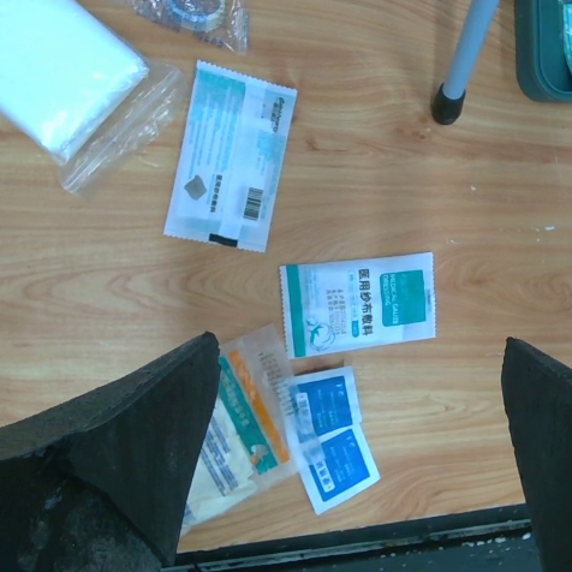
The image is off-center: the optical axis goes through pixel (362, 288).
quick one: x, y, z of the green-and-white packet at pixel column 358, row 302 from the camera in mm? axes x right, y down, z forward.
[-3, 9, 341]
